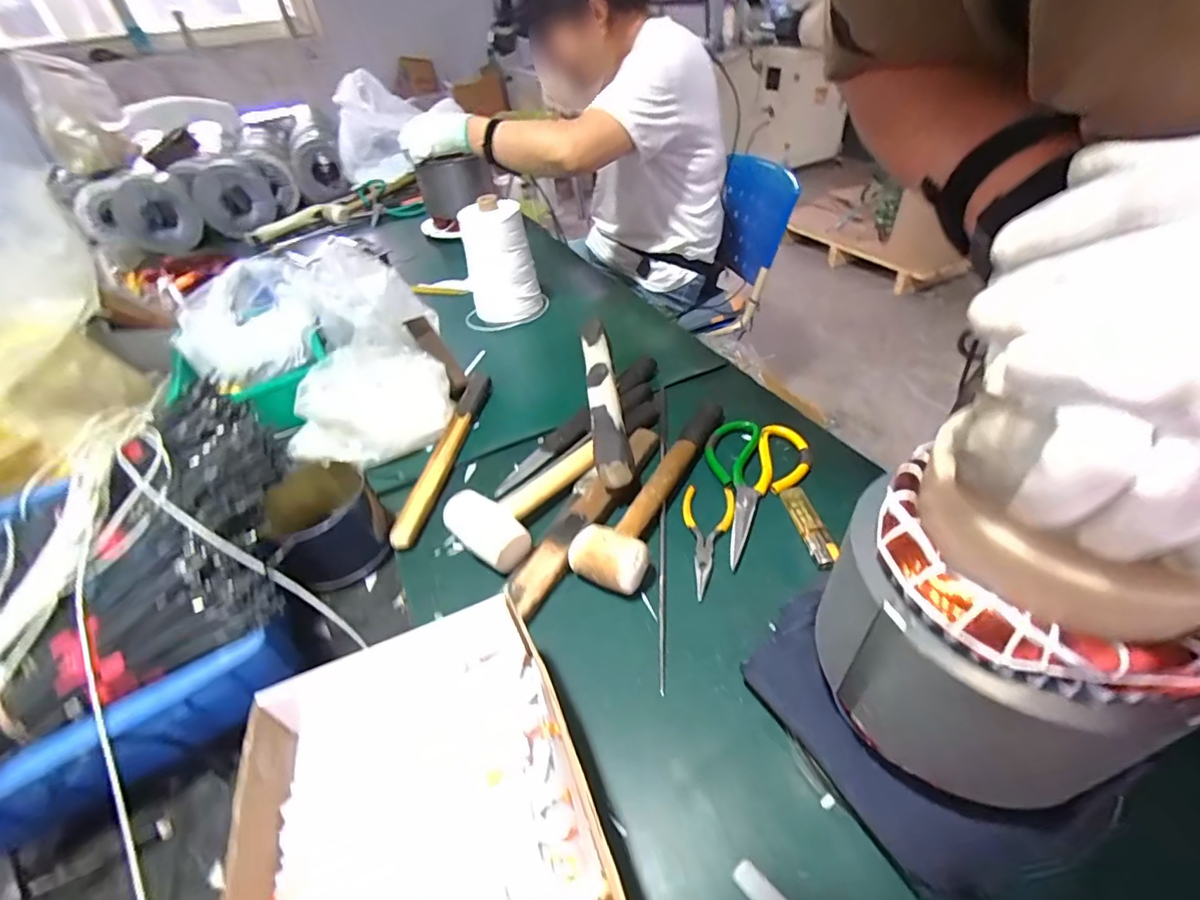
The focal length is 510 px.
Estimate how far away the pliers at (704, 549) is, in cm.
46.2
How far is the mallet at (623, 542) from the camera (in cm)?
50.0
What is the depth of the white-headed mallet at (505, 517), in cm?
52.4
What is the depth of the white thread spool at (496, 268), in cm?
77.5
